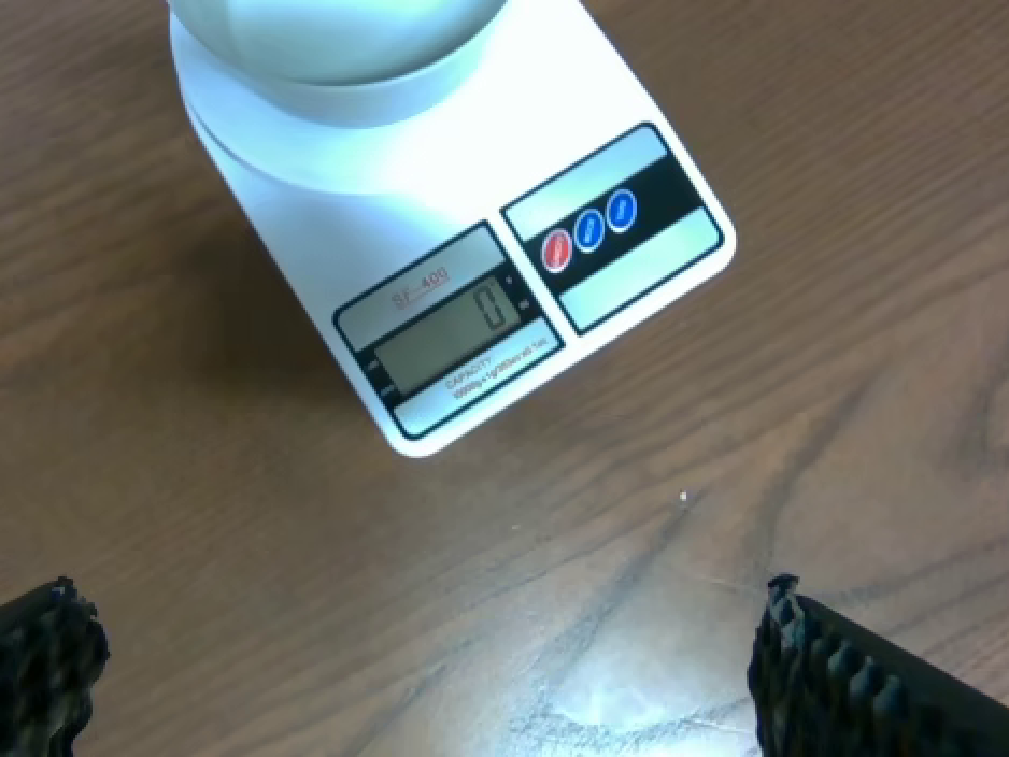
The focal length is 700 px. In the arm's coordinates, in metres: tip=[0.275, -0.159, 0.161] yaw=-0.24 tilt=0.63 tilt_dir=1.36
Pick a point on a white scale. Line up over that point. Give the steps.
White scale: pixel (485, 229)
Going straight down, the gripper lands at: (438, 558)
Offset right in the image ≈ 0.016 m
Offset up in the image ≈ 0.119 m
Image right, in the arm's axes = (cos(yaw), sin(yaw)) = (cos(-0.24), sin(-0.24)) = (0.971, -0.238)
Image up, in the arm's axes = (-sin(yaw), cos(yaw)) = (0.238, 0.971)
Move = offset right × image right + offset up × image up = 0.016 × (0.971, -0.238) + 0.119 × (0.238, 0.971) = (0.044, 0.112) m
New position = tip + move = (0.275, -0.159) + (0.044, 0.112) = (0.319, -0.047) m
Distance to move = √(0.044² + 0.112²) = 0.120 m
Lined up before moving (within 0.02 m)? 0.120 ≥ 0.02, so no
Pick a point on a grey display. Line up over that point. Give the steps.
Grey display: pixel (476, 315)
Going straight down, the gripper lands at: (438, 558)
Offset right in the image ≈ 0.013 m
Offset up in the image ≈ 0.087 m
Image right, in the arm's axes = (cos(yaw), sin(yaw)) = (cos(-0.24), sin(-0.24)) = (0.971, -0.238)
Image up, in the arm's axes = (-sin(yaw), cos(yaw)) = (0.238, 0.971)
Move = offset right × image right + offset up × image up = 0.013 × (0.971, -0.238) + 0.087 × (0.238, 0.971) = (0.033, 0.081) m
New position = tip + move = (0.275, -0.159) + (0.033, 0.081) = (0.308, -0.078) m
Distance to move = √(0.033² + 0.081²) = 0.087 m
Lined up before moving (within 0.02 m)? 0.087 ≥ 0.02, so no
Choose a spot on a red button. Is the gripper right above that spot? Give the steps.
Red button: pixel (558, 250)
Going straight down, the gripper lands at: (438, 558)
Offset right in the image ≈ 0.043 m
Offset up in the image ≈ 0.111 m
Image right, in the arm's axes = (cos(yaw), sin(yaw)) = (cos(-0.24), sin(-0.24)) = (0.971, -0.238)
Image up, in the arm's axes = (-sin(yaw), cos(yaw)) = (0.238, 0.971)
Move = offset right × image right + offset up × image up = 0.043 × (0.971, -0.238) + 0.111 × (0.238, 0.971) = (0.068, 0.098) m
New position = tip + move = (0.275, -0.159) + (0.068, 0.098) = (0.343, -0.061) m
Distance to move = √(0.068² + 0.098²) = 0.119 m
Lined up (within 0.02 m)? 0.119 ≥ 0.02, so no
